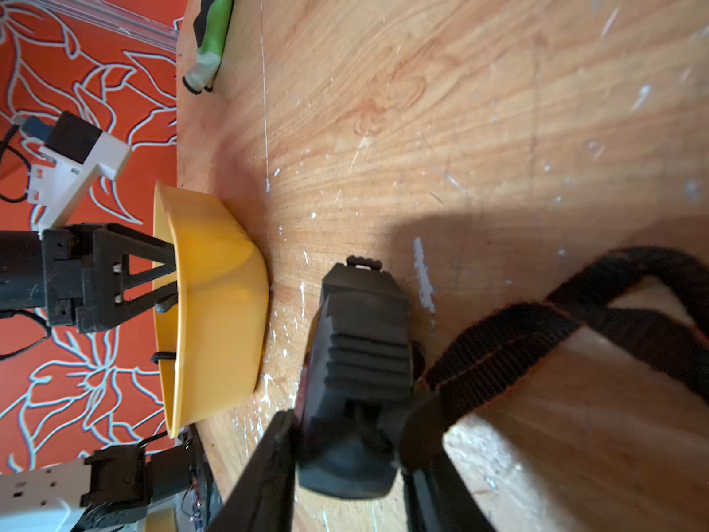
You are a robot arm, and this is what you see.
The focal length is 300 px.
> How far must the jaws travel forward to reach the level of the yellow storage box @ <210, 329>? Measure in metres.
0.10 m
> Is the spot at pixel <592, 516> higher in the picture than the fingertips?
no
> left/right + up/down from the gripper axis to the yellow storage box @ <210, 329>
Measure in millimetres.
102 mm left and 44 mm down
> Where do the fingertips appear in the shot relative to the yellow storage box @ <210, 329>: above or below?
below
